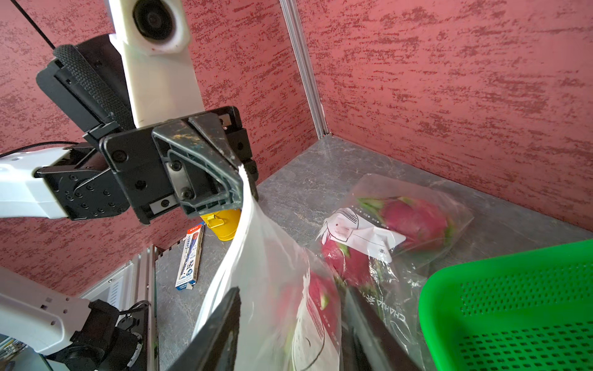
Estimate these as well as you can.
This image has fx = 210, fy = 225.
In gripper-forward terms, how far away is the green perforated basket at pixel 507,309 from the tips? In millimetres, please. 119 mm
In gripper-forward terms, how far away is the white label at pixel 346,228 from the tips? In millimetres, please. 237 mm
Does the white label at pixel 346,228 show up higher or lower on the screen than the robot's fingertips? higher
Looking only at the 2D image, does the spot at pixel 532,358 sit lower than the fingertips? yes
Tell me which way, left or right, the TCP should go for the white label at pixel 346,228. right
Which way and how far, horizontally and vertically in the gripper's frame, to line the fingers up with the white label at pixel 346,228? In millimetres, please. 95 mm right, 149 mm down
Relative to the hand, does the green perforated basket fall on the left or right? right
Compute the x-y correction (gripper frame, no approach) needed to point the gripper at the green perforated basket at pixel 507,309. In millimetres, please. 290 mm right, 183 mm down
